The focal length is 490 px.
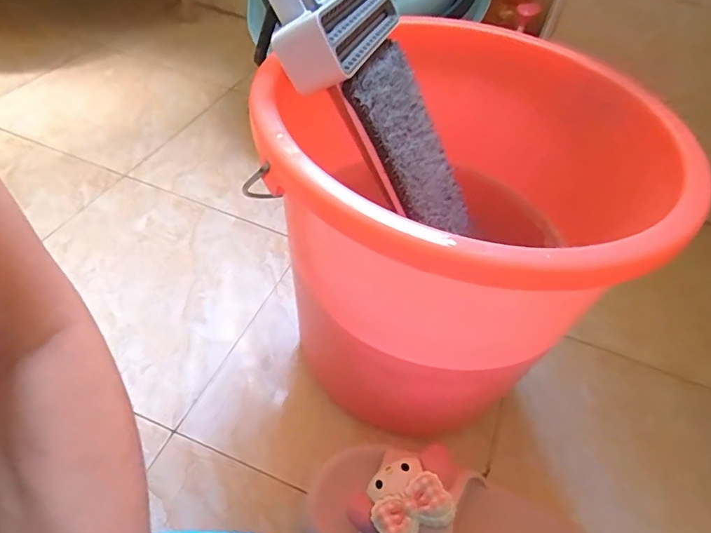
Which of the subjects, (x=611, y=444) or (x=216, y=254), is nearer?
(x=611, y=444)

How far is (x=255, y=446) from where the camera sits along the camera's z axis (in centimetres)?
47.2

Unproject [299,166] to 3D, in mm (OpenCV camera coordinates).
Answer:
(-33, -59, 289)

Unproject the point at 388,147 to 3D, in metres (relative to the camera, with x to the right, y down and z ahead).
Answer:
(0.024, -0.087, 0.359)

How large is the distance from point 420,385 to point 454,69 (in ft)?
1.036

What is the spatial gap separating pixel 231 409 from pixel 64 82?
2.297 ft

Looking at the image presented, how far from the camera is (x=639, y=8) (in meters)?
0.634

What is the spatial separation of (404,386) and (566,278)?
7.48 inches

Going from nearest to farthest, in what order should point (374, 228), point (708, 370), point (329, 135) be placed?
point (374, 228) < point (329, 135) < point (708, 370)

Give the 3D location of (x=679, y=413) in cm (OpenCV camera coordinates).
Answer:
(36.2, 16.5, 54.1)

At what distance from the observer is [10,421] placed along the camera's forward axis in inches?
8.23

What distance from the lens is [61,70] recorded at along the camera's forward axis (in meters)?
0.869

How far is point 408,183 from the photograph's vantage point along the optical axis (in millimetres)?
381

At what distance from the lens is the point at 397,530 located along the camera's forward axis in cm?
34.7

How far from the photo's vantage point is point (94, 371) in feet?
0.765

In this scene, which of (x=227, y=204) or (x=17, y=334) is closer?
(x=17, y=334)

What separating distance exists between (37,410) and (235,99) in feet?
2.627

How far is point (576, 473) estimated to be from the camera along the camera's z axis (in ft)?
1.539

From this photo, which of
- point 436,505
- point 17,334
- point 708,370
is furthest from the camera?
point 708,370

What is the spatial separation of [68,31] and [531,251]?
107.8 centimetres

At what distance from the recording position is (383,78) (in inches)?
14.60

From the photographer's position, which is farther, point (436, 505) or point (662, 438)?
point (662, 438)

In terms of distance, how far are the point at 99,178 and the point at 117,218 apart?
96 mm
